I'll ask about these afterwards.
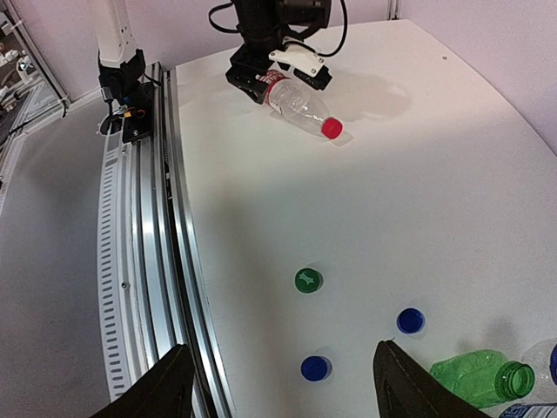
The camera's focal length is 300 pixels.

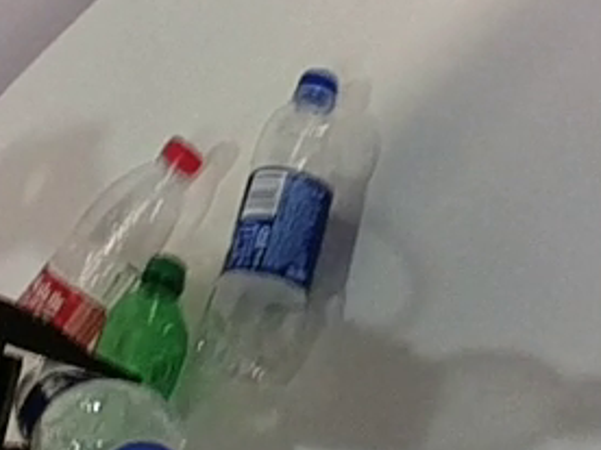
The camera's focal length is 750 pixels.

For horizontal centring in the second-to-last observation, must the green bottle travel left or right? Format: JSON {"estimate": "left"}
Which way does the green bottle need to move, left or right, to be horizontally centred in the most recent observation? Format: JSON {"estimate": "right"}
